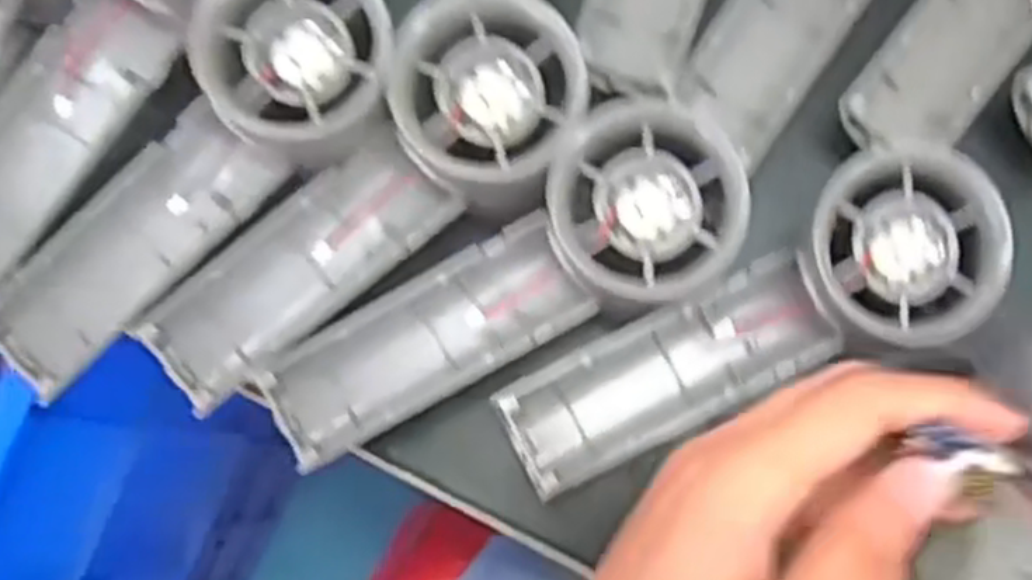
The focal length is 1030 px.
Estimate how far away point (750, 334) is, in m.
0.31
